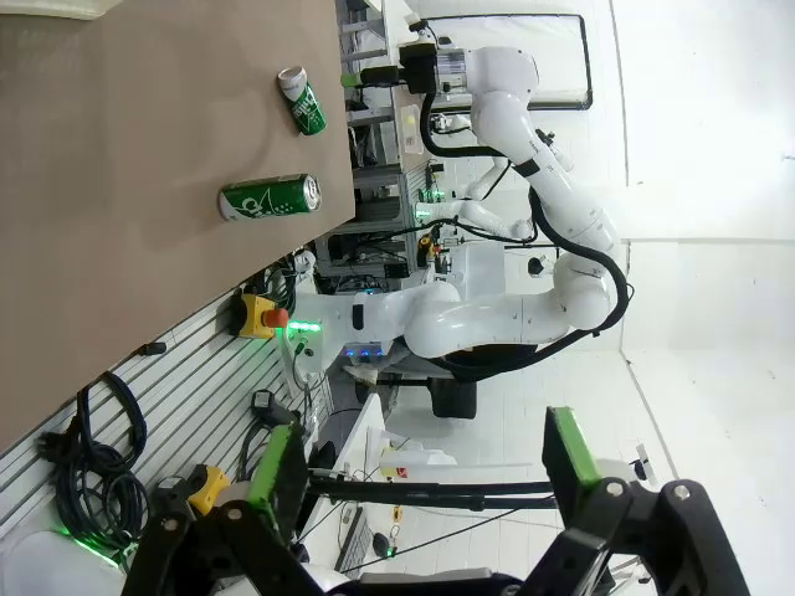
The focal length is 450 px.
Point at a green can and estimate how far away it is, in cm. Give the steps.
Location: (286, 195)
Edges: (267, 179), (271, 215)
Size in the image = √((271 − 267)² + (215 − 179)²) = 36 px
True size ≈ 4.7 cm
Distance = focal length × true size / size in the image = 450 × 4.7 / 36 = 58.8 cm
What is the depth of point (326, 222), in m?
0.949
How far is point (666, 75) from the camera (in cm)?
335.4
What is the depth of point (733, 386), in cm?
337.1
